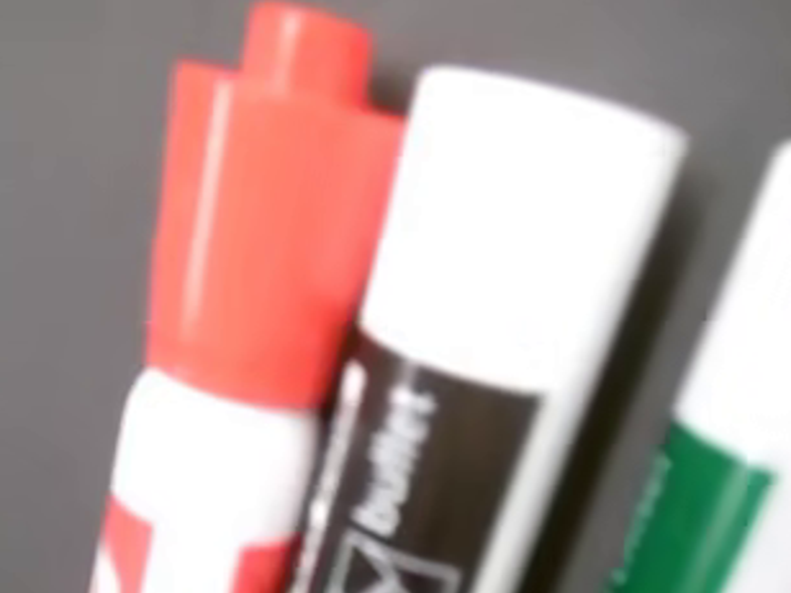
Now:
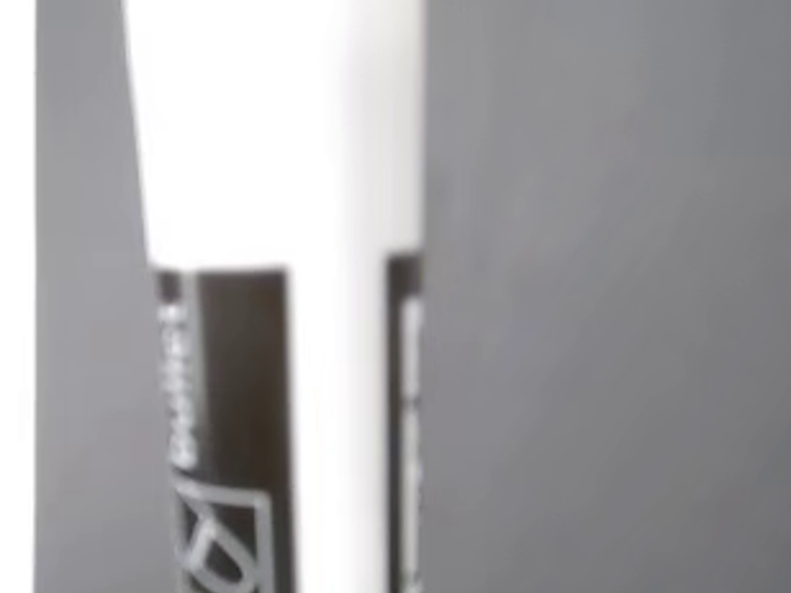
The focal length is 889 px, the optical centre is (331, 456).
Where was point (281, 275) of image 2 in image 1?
moved
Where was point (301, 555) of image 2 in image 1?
moved
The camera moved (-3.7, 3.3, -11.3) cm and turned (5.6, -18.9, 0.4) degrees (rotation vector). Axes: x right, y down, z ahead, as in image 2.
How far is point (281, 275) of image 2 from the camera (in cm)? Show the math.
In image 1: it moved, so can't triangulate
Depth: about 6.2 cm
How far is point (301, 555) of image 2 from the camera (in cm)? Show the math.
In image 1: it moved, so can't triangulate
Depth: about 6.7 cm
